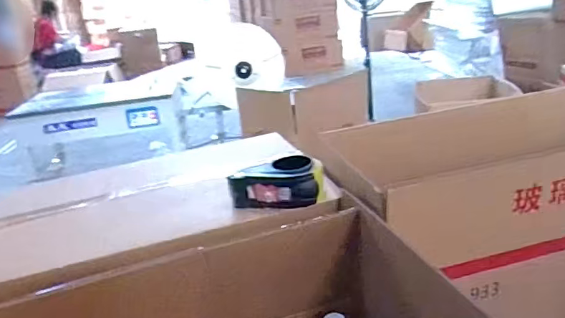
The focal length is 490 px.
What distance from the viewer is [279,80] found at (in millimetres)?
2553

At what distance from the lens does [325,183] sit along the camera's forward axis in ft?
2.789

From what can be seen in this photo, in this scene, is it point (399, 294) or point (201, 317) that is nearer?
point (399, 294)

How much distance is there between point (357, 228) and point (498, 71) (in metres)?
2.062

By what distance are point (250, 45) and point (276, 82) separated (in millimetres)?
303

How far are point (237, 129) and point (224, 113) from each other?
0.115 m

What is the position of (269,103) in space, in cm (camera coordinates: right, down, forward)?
(-6.6, -28.6, 255.2)

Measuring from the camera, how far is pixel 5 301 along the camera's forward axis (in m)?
0.682

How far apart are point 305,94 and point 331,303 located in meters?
1.702

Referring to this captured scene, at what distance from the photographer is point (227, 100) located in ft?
8.878

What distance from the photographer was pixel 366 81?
2.605m

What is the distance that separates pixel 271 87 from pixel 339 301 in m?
1.860

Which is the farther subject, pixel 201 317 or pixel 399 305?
pixel 201 317

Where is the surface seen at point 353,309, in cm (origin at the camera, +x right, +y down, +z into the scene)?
(11.9, 25.2, 81.2)

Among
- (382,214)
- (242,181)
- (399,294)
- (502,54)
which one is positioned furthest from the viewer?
(502,54)

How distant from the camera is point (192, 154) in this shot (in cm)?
130.4

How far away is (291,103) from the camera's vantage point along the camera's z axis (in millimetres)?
2419

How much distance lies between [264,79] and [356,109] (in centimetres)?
50.7

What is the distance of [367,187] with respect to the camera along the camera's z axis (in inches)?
29.72

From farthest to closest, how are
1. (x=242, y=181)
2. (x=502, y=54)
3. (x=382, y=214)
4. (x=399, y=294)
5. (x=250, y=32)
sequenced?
(x=250, y=32) > (x=502, y=54) > (x=242, y=181) > (x=382, y=214) > (x=399, y=294)

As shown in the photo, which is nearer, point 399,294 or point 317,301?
point 399,294

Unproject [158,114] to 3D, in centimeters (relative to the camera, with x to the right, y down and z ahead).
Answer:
(-64.4, -22.8, 256.2)

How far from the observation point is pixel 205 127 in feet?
9.167
